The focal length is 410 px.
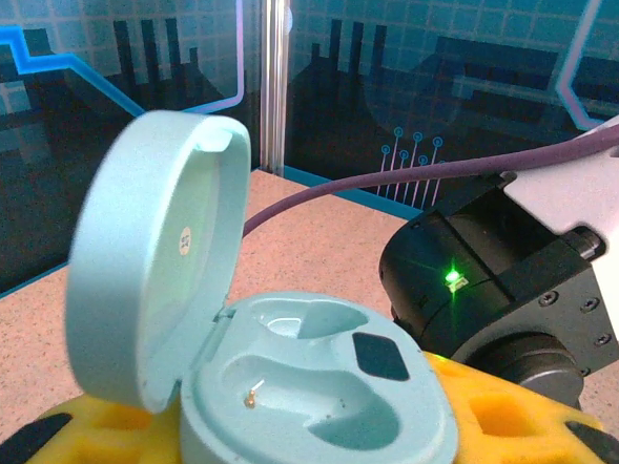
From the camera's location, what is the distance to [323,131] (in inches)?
32.47

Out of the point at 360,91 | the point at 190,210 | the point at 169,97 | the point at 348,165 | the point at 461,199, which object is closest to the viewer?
the point at 190,210

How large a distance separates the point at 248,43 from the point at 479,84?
411mm

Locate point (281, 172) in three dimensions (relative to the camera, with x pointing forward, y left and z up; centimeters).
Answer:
(91.0, 6.3, 13.2)

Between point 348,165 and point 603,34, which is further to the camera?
point 348,165

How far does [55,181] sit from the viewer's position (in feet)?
1.767

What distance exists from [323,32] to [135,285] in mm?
778

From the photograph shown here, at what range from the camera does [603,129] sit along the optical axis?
149 millimetres

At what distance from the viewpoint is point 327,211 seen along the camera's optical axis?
73.5 cm

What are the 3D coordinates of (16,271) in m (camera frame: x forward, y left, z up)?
(0.536, 0.387, -0.052)

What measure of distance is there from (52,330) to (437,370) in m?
0.509

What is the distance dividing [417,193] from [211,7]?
47.7 centimetres

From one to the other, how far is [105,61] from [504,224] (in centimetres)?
56.5

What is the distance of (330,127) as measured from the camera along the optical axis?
810 mm

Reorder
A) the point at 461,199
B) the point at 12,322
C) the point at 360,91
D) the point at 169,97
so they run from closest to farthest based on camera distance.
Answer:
the point at 461,199, the point at 12,322, the point at 169,97, the point at 360,91

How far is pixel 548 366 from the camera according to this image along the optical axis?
4.87 inches

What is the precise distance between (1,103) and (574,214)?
56.0cm

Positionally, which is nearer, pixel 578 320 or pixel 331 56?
pixel 578 320

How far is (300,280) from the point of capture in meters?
0.566

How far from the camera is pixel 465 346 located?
0.132m

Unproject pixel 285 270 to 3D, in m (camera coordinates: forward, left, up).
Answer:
(0.583, 0.034, -0.054)

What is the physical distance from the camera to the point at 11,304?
0.493 meters

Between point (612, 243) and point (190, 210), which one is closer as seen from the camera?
point (190, 210)
